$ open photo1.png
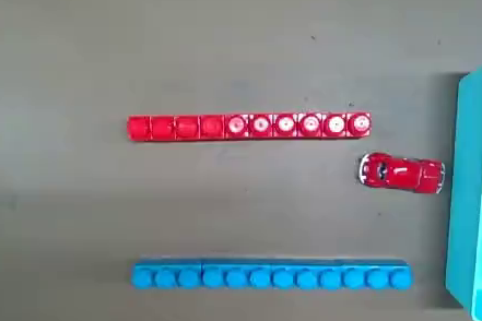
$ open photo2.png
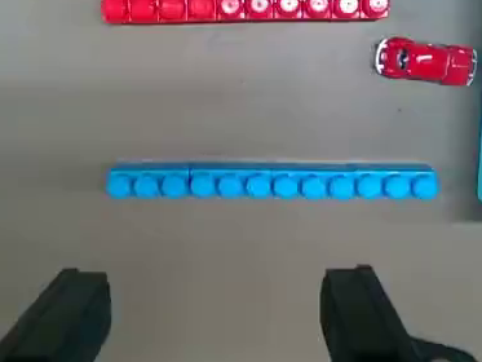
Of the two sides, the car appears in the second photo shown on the right.
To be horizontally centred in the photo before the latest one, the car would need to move left.
